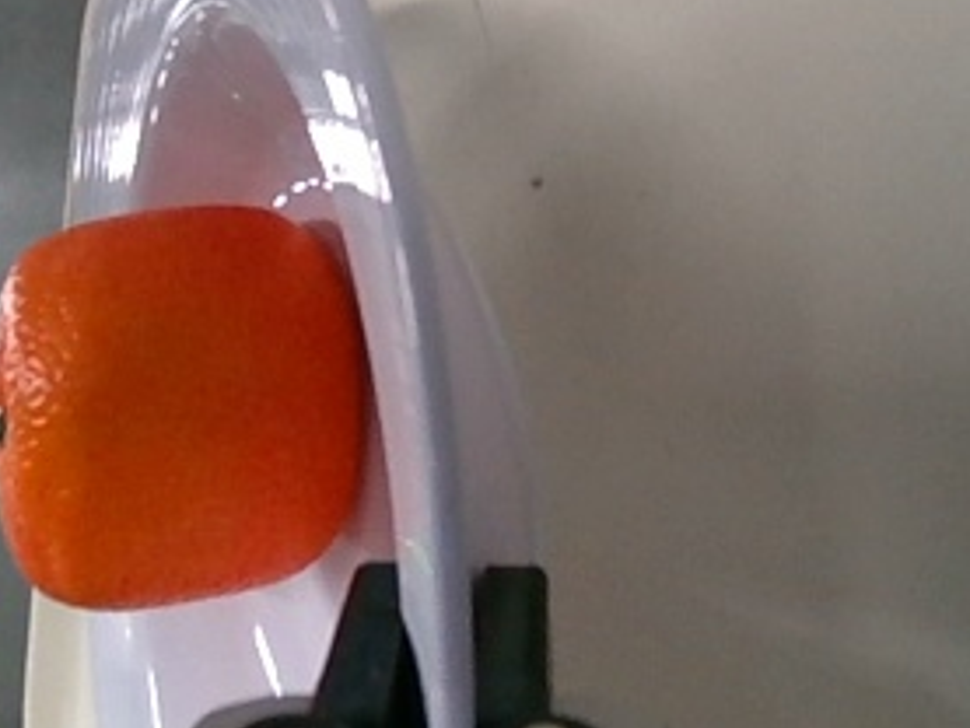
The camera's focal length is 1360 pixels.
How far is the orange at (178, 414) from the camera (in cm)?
21.0
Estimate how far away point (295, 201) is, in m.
0.237
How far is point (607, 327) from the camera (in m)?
0.241
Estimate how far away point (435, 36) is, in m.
0.292
